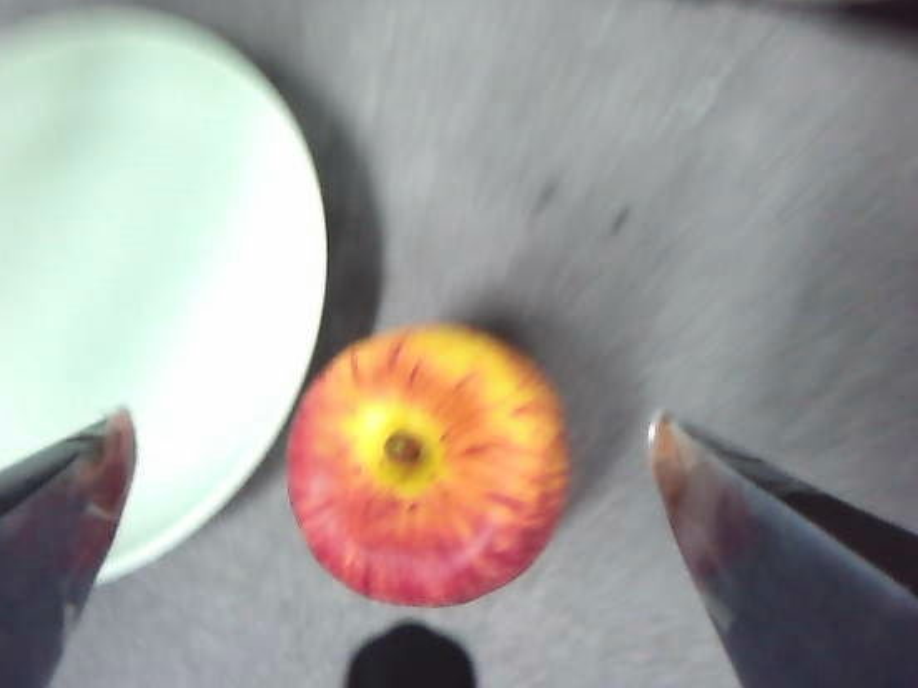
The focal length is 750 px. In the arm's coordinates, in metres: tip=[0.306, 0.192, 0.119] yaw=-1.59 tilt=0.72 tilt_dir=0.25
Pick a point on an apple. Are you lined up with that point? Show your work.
Apple: pixel (428, 456)
Spot straight below the gripper: (437, 454)
Gap right in the image ≈ -0.002 m
Gap up in the image ≈ 0.000 m
Image right, in the arm's axes = (cos(yaw), sin(yaw)) = (cos(-1.59), sin(-1.59)) = (-0.019, -1.000)
Image up, in the arm's axes = (-sin(yaw), cos(yaw)) = (1.000, -0.019)
Move = gap right × image right + gap up × image up = -0.002 × (-0.019, -1.000) + 0.000 × (1.000, -0.019) = (0.000, 0.002) m
New position = tip + move = (0.306, 0.192) + (0.000, 0.002) = (0.306, 0.194) m
Distance to move = √(0.000² + 0.002²) = 0.002 m
Lined up (within 0.02 m)? 0.002 < 0.02, so yes
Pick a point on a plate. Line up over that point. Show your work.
Plate: pixel (92, 235)
Spot straight below the gripper: (437, 454)
Gap right in the image ≈ -0.140 m
Gap up in the image ≈ 0.087 m
Image right, in the arm's axes = (cos(yaw), sin(yaw)) = (cos(-1.59), sin(-1.59)) = (-0.019, -1.000)
Image up, in the arm's axes = (-sin(yaw), cos(yaw)) = (1.000, -0.019)
Move = gap right × image right + gap up × image up = -0.140 × (-0.019, -1.000) + 0.087 × (1.000, -0.019) = (0.090, 0.138) m
New position = tip + move = (0.306, 0.192) + (0.090, 0.138) = (0.396, 0.330) m
Distance to move = √(0.090² + 0.138²) = 0.165 m
Lined up before moving (within 0.02 m)? 0.165 ≥ 0.02, so no
